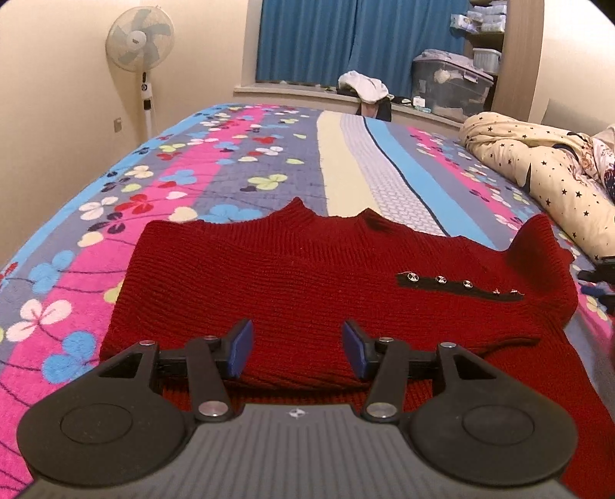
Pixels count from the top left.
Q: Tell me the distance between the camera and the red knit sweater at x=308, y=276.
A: 26.3 centimeters
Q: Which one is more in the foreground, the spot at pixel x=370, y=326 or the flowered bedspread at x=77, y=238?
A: the spot at pixel x=370, y=326
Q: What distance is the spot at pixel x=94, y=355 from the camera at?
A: 18.3 centimeters
